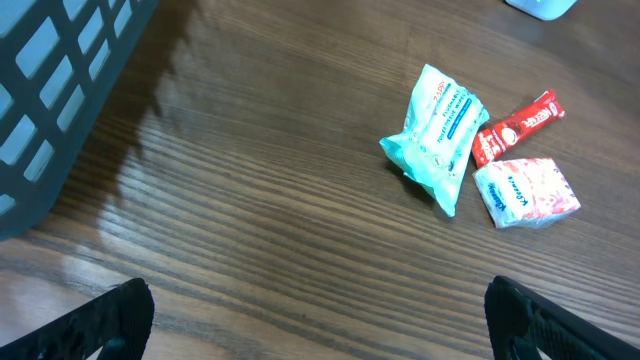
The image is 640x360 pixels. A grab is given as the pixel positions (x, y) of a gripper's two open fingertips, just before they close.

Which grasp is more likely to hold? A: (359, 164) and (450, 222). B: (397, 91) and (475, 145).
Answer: B

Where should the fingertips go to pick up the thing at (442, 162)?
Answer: [[398, 97], [475, 142]]

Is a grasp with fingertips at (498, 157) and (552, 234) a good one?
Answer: Yes

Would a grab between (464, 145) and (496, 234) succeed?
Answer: No

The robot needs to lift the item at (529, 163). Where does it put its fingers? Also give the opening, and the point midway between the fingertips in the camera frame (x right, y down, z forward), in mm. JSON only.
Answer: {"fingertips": [[501, 158], [534, 238]], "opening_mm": 78, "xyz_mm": [178, 15, 293]}

